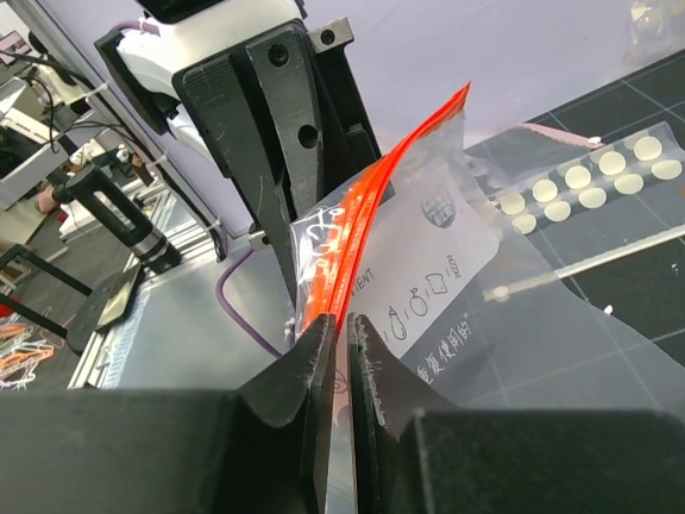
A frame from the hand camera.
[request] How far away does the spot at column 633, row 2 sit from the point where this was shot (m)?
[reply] 0.662 meters
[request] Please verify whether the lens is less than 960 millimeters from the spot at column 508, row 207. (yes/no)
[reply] Yes
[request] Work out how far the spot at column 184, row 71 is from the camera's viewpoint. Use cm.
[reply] 18.9 centimeters
